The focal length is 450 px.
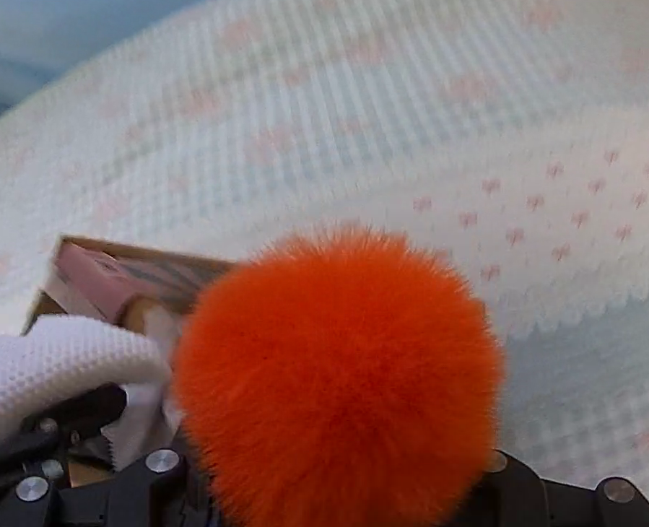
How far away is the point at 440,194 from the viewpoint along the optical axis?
361mm

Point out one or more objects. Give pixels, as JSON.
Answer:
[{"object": "orange pompom", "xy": [336, 391]}]

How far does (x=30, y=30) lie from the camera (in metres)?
0.63

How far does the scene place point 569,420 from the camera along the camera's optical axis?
0.881 feet

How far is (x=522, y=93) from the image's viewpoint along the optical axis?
0.37 meters

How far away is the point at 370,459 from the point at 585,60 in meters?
0.46

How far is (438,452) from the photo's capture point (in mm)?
65

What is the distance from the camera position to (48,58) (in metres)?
0.69

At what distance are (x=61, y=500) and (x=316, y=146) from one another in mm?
384

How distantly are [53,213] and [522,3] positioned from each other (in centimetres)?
62.2

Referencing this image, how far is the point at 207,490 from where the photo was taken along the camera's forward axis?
0.242ft

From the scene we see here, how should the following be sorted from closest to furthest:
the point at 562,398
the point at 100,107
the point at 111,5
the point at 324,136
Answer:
the point at 562,398 < the point at 324,136 < the point at 100,107 < the point at 111,5

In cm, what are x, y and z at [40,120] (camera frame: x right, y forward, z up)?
(-45.3, 57.5, 22.6)

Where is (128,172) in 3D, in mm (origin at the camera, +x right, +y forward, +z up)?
(-228, 472, 106)

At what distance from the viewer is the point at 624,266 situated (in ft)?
0.95

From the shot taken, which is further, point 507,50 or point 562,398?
point 507,50

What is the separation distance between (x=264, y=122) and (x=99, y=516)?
1.390 feet

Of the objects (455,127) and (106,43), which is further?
(106,43)
